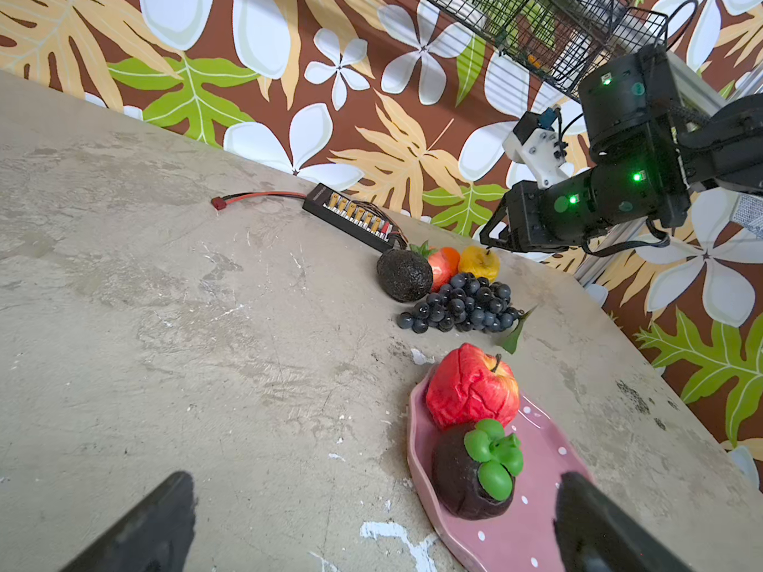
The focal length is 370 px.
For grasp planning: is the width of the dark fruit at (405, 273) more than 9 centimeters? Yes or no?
No.

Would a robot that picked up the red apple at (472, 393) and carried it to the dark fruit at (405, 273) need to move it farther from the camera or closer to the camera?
Farther.

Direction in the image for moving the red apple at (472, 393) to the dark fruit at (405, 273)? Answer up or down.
Up.

